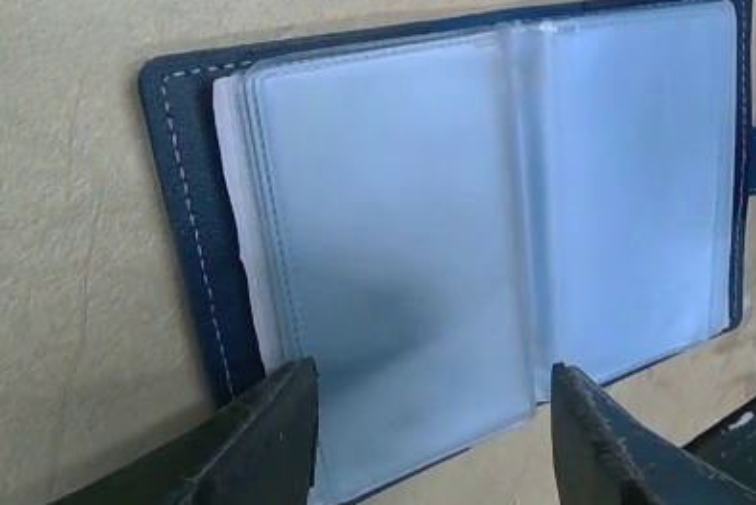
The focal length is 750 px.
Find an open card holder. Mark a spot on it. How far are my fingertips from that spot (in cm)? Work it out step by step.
Where the fingertips would meet: at (431, 377), depth ≈ 14.8 cm
Open card holder: at (480, 229), depth ≈ 16.8 cm
Forward = object depth − fingertip depth = 16.8 − 14.8 = 2.0 cm
Right of the fingertips ≈ 1.0 cm
Down from the fingertips ≈ -3.0 cm
Total distance = √(forward² + right² + down²) = √(2.0² + 1.0² + (-3.0)²) = 3.7 cm
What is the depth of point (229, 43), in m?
0.136
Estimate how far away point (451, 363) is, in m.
0.172
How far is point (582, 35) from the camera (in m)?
0.172
